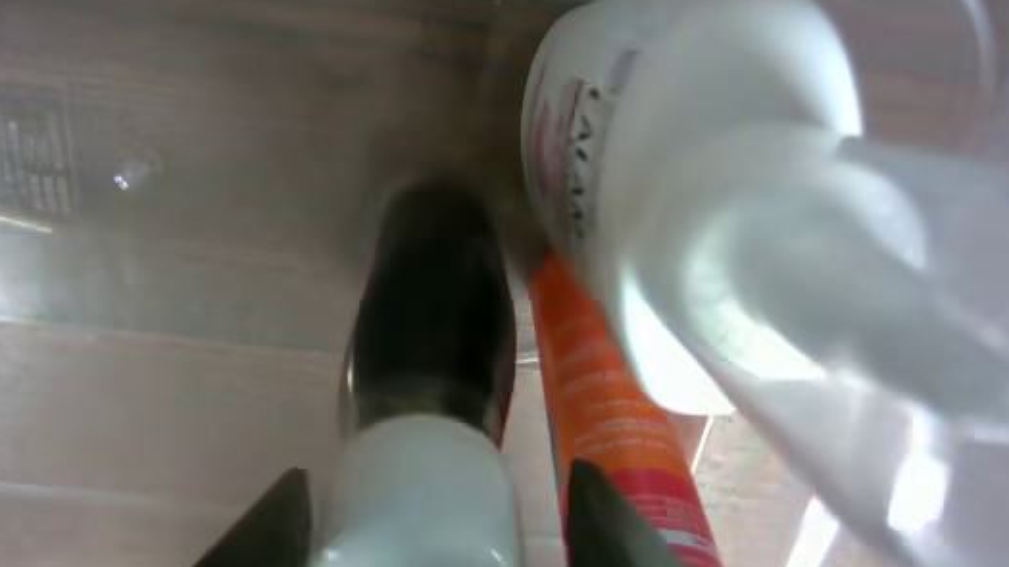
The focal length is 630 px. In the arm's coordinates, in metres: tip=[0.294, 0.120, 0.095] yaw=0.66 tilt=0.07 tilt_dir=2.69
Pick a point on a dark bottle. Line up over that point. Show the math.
Dark bottle: at (425, 323)
Where the gripper would land: (414, 503)
Error right in the picture ≈ 0.001 m
Error up in the picture ≈ 0.017 m
Picture right, in the arm's axes = (cos(yaw), sin(yaw)) = (cos(0.66), sin(0.66)) = (0.790, 0.613)
Picture up, in the arm's axes = (-sin(yaw), cos(yaw)) = (-0.613, 0.790)
Move = error right × picture right + error up × picture up = 0.001 × (0.790, 0.613) + 0.017 × (-0.613, 0.790) = (-0.010, 0.014) m
Goal = tip + move = (0.294, 0.120) + (-0.010, 0.014) = (0.284, 0.134) m
Length of the move = √((-0.010)² + 0.014²) = 0.017 m
Lined up before moving (within 0.02 m)? 0.017 < 0.02, so yes
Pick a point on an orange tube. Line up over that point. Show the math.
Orange tube: at (614, 410)
Where the gripper would land: (414, 503)
Error right in the picture ≈ 0.041 m
Error up in the picture ≈ -0.006 m (measured parallel to the ground, though from here the point appears above the landing spot)
Picture right, in the arm's axes = (cos(yaw), sin(yaw)) = (cos(0.66), sin(0.66)) = (0.790, 0.613)
Picture up, in the arm's axes = (-sin(yaw), cos(yaw)) = (-0.613, 0.790)
Move = error right × picture right + error up × picture up = 0.041 × (0.790, 0.613) + (-0.006) × (-0.613, 0.790) = (0.036, 0.020) m
Goal = tip + move = (0.294, 0.120) + (0.036, 0.020) = (0.330, 0.140) m
Length of the move = √(0.036² + 0.020²) = 0.041 m
Lined up before moving (within 0.02 m)? 0.041 ≥ 0.02, so no
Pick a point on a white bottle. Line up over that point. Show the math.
White bottle: at (673, 160)
Where the gripper would land: (414, 503)
Error right in the picture ≈ 0.032 m
Error up in the picture ≈ 0.052 m
Picture right, in the arm's axes = (cos(yaw), sin(yaw)) = (cos(0.66), sin(0.66)) = (0.790, 0.613)
Picture up, in the arm's axes = (-sin(yaw), cos(yaw)) = (-0.613, 0.790)
Move = error right × picture right + error up × picture up = 0.032 × (0.790, 0.613) + 0.052 × (-0.613, 0.790) = (-0.007, 0.061) m
Goal = tip + move = (0.294, 0.120) + (-0.007, 0.061) = (0.287, 0.181) m
Length of the move = √((-0.007)² + 0.061²) = 0.061 m
Lined up before moving (within 0.02 m)? 0.061 ≥ 0.02, so no
